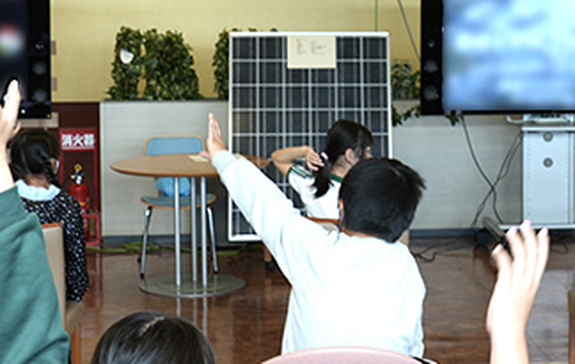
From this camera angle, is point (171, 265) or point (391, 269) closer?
point (391, 269)

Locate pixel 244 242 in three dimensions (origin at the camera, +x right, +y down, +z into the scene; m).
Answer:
(-0.30, 0.41, 7.96)

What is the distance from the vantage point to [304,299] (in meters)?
2.81

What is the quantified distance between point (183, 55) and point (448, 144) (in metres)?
1.95

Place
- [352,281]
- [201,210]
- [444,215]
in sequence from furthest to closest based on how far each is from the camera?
[444,215]
[201,210]
[352,281]

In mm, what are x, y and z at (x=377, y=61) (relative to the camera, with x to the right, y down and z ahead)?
(584, -787, 7681)

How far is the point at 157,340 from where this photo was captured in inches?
60.3

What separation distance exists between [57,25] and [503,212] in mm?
3595

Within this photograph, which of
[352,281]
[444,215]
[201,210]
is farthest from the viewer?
[444,215]

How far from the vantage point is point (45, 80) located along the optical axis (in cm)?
726

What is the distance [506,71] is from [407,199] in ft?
17.2

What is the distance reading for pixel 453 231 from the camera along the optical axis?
8299 millimetres

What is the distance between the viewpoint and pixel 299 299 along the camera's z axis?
2836mm

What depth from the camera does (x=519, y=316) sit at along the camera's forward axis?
1325mm

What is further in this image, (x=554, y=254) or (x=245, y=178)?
(x=554, y=254)

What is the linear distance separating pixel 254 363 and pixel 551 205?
11.8 ft

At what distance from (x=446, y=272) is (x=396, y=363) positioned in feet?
15.8

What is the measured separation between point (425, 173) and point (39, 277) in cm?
677

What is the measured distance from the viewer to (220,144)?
2.81 m

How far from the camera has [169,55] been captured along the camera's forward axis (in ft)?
25.7

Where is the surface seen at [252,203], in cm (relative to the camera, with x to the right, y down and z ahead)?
(-9, 5, 289)

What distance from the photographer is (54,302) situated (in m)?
1.59

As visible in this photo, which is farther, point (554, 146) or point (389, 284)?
point (554, 146)
